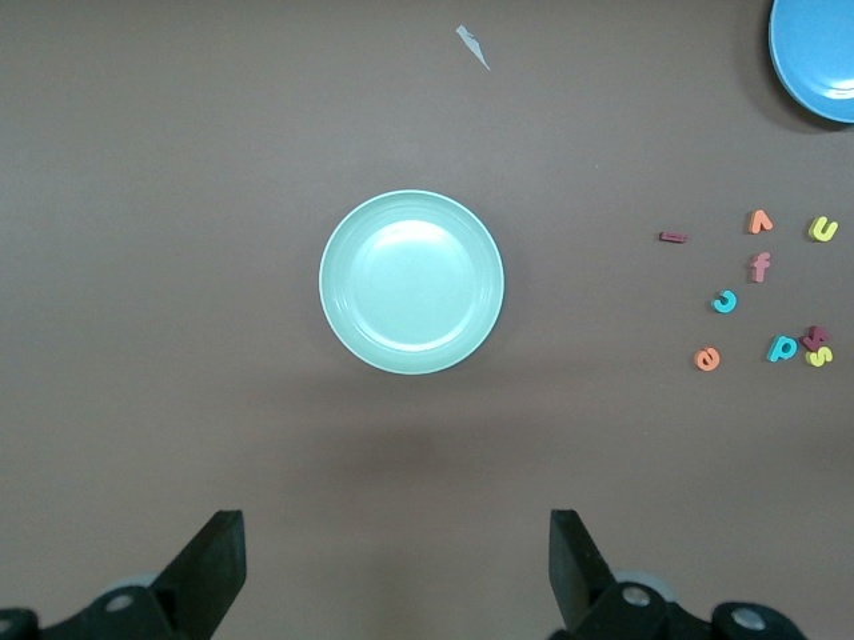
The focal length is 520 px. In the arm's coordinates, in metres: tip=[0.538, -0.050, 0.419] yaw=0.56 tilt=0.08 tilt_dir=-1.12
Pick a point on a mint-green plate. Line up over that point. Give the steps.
Mint-green plate: pixel (410, 266)
Going straight down, the gripper lands at: (425, 319)
Gap right in the picture ≈ -0.015 m
Gap up in the picture ≈ 0.059 m
Picture right, in the arm's axes = (cos(yaw), sin(yaw)) = (cos(0.56), sin(0.56)) = (0.847, 0.531)
Picture up, in the arm's axes = (-sin(yaw), cos(yaw)) = (-0.531, 0.847)
Move = gap right × picture right + gap up × picture up = -0.015 × (0.847, 0.531) + 0.059 × (-0.531, 0.847) = (-0.044, 0.042) m
Goal = tip + move = (0.538, -0.050) + (-0.044, 0.042) = (0.494, -0.008) m
Length of the move = √((-0.044)² + 0.042²) = 0.061 m
Lined up before the move (within 0.02 m)? 0.061 ≥ 0.02, so no
